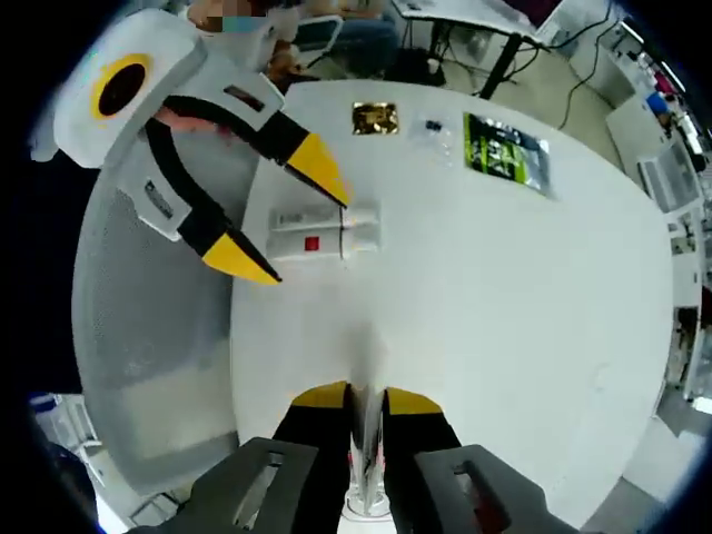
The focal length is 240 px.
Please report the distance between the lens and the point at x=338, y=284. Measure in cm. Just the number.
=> 25.4
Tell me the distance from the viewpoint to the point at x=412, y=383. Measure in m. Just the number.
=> 0.246
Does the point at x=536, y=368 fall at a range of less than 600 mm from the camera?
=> yes
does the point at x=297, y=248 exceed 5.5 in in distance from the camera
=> yes
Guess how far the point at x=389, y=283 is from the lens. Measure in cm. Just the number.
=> 25.4
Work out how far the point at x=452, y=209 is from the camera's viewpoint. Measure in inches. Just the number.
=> 10.3
